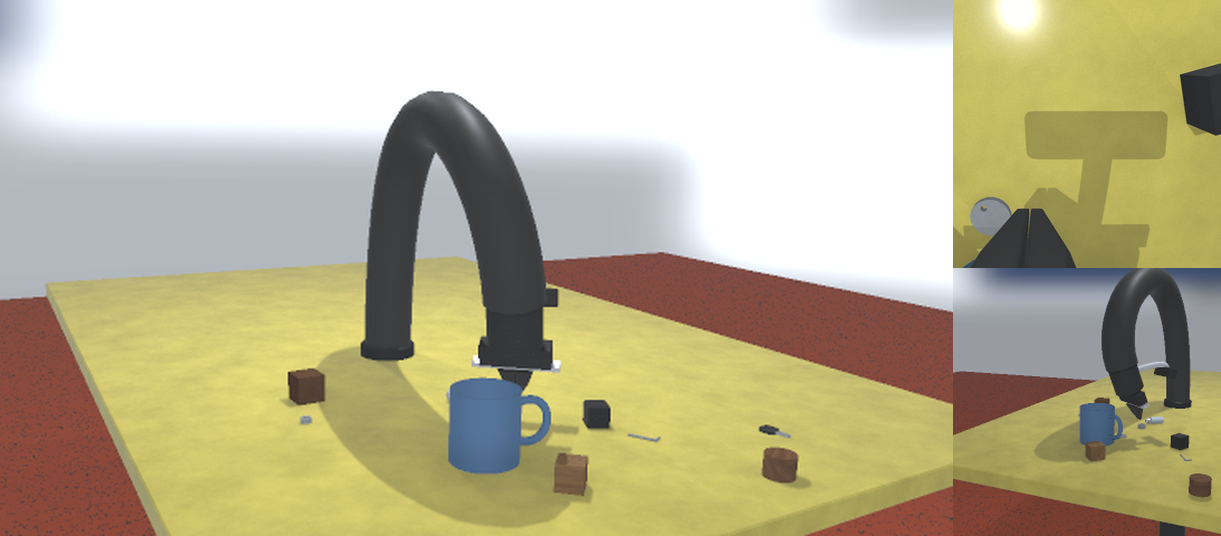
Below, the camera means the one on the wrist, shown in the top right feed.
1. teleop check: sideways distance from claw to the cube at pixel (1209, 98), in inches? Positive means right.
3.3
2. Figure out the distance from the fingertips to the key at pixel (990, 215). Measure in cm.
6.2
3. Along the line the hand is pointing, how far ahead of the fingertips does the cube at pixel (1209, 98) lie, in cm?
3.8
